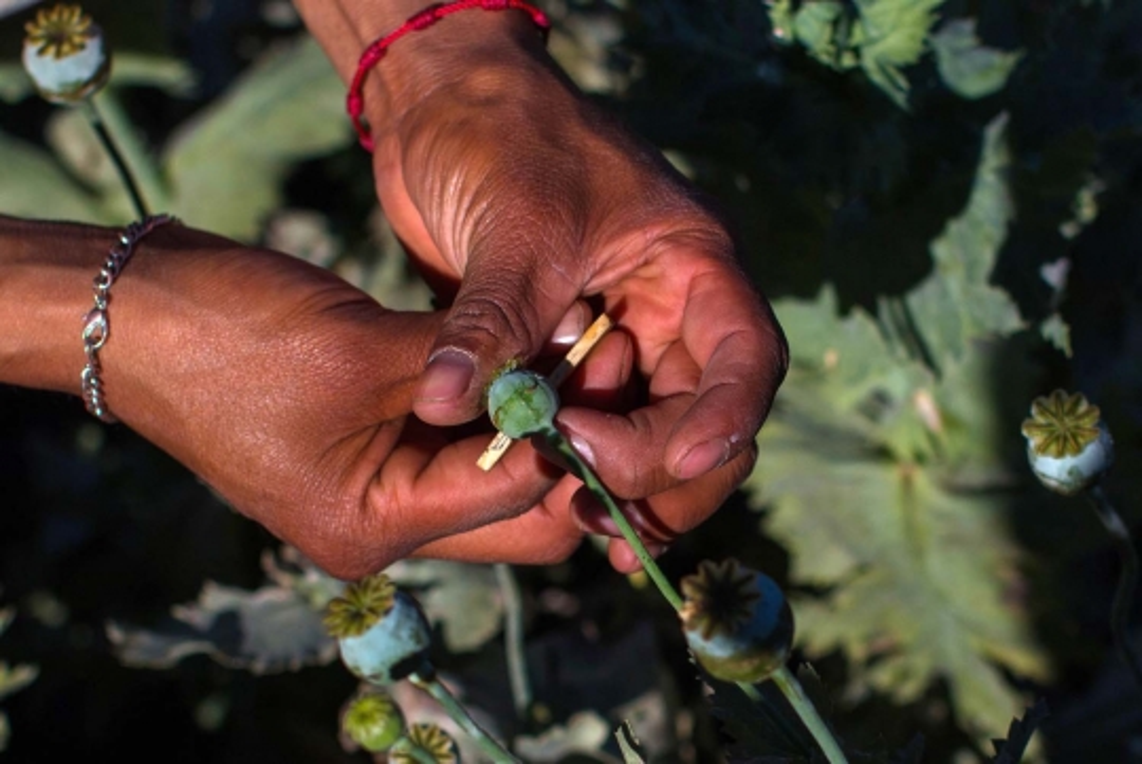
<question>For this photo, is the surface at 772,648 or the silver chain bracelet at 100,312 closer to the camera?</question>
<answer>the surface at 772,648</answer>
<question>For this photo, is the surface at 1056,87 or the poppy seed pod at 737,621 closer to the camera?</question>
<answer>the poppy seed pod at 737,621</answer>
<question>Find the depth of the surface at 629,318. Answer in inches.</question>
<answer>27.4 in</answer>
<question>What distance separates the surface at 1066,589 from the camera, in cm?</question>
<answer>93.3 cm</answer>
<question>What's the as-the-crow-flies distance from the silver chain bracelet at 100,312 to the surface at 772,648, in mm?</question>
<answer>294 mm</answer>
